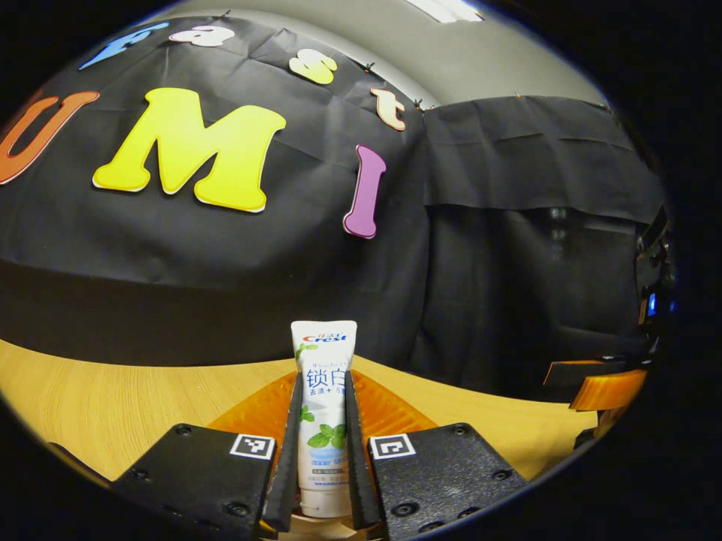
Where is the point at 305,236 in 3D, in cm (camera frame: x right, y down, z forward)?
(-11.9, -8.5, 50.9)

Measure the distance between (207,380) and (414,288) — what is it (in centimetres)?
77.3

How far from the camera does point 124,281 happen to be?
232mm

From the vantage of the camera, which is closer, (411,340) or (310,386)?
(310,386)

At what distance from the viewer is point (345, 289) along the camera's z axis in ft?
2.041

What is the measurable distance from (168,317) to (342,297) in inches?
16.37

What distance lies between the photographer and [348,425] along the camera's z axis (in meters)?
0.080

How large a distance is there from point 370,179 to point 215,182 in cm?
46.0

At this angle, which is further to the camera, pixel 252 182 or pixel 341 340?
pixel 252 182

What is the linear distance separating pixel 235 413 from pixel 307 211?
49.1 centimetres

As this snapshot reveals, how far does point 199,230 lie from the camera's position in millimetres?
331

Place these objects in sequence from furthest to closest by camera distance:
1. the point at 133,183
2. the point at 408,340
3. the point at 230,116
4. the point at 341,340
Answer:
the point at 408,340, the point at 230,116, the point at 133,183, the point at 341,340

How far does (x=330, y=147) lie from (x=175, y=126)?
40.8 cm

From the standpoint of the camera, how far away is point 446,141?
97.3 centimetres

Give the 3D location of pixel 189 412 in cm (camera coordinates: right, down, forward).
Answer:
(-22.0, 21.9, 20.6)

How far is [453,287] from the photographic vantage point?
0.919 meters

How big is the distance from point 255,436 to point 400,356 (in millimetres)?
897

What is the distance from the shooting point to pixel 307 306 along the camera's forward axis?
0.521 meters

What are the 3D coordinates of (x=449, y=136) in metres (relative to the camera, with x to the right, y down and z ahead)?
(0.466, -0.750, 0.969)

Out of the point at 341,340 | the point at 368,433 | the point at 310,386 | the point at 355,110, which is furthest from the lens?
the point at 355,110

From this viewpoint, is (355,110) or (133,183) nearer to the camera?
(133,183)

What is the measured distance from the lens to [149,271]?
0.263 m

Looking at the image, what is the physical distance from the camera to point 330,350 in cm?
14.2
